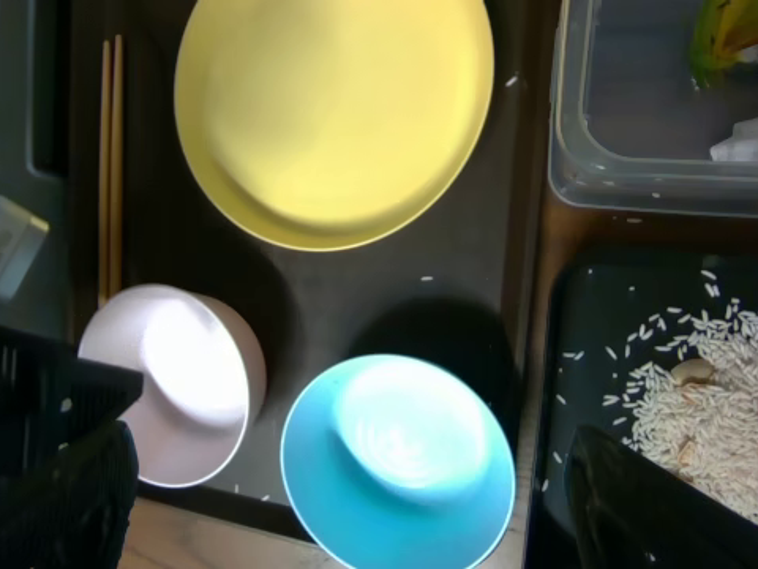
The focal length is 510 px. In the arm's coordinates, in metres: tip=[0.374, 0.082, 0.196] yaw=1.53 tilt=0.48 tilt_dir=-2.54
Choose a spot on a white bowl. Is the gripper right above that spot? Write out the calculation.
White bowl: pixel (165, 332)
Spot straight below the gripper: (453, 327)
Offset right in the image ≈ -0.184 m
Offset up in the image ≈ -0.012 m
Image right, in the arm's axes = (cos(yaw), sin(yaw)) = (cos(1.53), sin(1.53)) = (0.041, 0.999)
Image up, in the arm's axes = (-sin(yaw), cos(yaw)) = (-0.999, 0.041)
Move = offset right × image right + offset up × image up = -0.184 × (0.041, 0.999) + (-0.012) × (-0.999, 0.041) = (0.004, -0.184) m
Target = tip + move = (0.374, 0.082) + (0.004, -0.184) = (0.378, -0.102) m
Length of the move = √(0.004² + (-0.184)²) = 0.184 m
Lined up (within 0.02 m)? 0.184 ≥ 0.02, so no
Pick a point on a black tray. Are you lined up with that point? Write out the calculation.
Black tray: pixel (599, 310)
Spot straight below the gripper: (453, 327)
Offset right in the image ≈ 0.075 m
Offset up in the image ≈ 0.012 m
Image right, in the arm's axes = (cos(yaw), sin(yaw)) = (cos(1.53), sin(1.53)) = (0.041, 0.999)
Image up, in the arm's axes = (-sin(yaw), cos(yaw)) = (-0.999, 0.041)
Move = offset right × image right + offset up × image up = 0.075 × (0.041, 0.999) + 0.012 × (-0.999, 0.041) = (-0.009, 0.075) m
Target = tip + move = (0.374, 0.082) + (-0.009, 0.075) = (0.365, 0.157) m
Length of the move = √((-0.009)² + 0.075²) = 0.076 m
Lined up (within 0.02 m)? 0.076 ≥ 0.02, so no
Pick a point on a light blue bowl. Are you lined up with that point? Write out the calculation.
Light blue bowl: pixel (378, 530)
Spot straight below the gripper: (453, 327)
Offset right in the image ≈ -0.037 m
Offset up in the image ≈ -0.115 m
Image right, in the arm's axes = (cos(yaw), sin(yaw)) = (cos(1.53), sin(1.53)) = (0.041, 0.999)
Image up, in the arm's axes = (-sin(yaw), cos(yaw)) = (-0.999, 0.041)
Move = offset right × image right + offset up × image up = -0.037 × (0.041, 0.999) + (-0.115) × (-0.999, 0.041) = (0.113, -0.042) m
Target = tip + move = (0.374, 0.082) + (0.113, -0.042) = (0.487, 0.040) m
Length of the move = √(0.113² + (-0.042)²) = 0.121 m
Lined up (within 0.02 m)? 0.121 ≥ 0.02, so no
